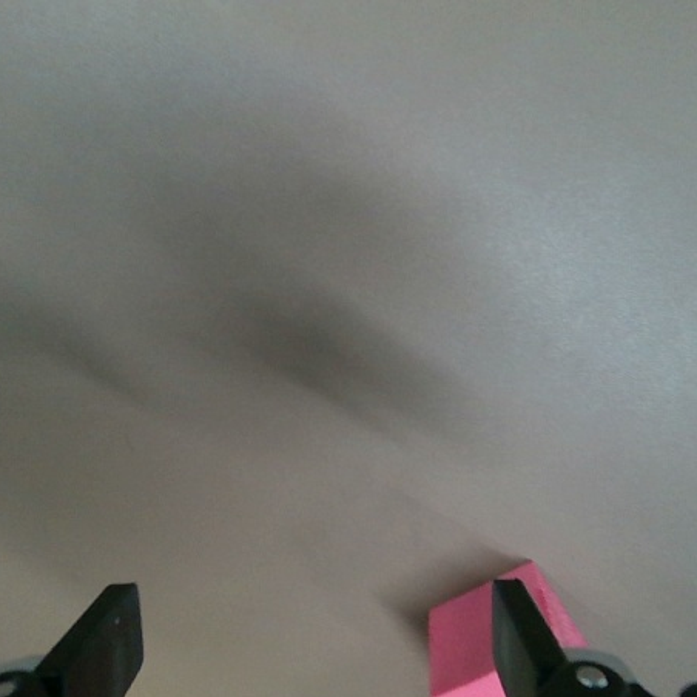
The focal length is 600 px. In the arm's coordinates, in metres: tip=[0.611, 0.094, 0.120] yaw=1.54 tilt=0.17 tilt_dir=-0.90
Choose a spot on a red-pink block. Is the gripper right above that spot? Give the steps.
Red-pink block: pixel (464, 685)
Where the gripper would land: (364, 441)
Gap right in the image ≈ 0.047 m
Gap up in the image ≈ -0.085 m
Image right, in the arm's axes = (cos(yaw), sin(yaw)) = (cos(1.54), sin(1.54)) = (0.031, 1.000)
Image up, in the arm's axes = (-sin(yaw), cos(yaw)) = (-1.000, 0.031)
Move = gap right × image right + gap up × image up = 0.047 × (0.031, 1.000) + (-0.085) × (-1.000, 0.031) = (0.086, 0.044) m
Target = tip + move = (0.611, 0.094) + (0.086, 0.044) = (0.697, 0.138) m
Length of the move = √(0.086² + 0.044²) = 0.097 m
Lined up (within 0.02 m)? 0.097 ≥ 0.02, so no
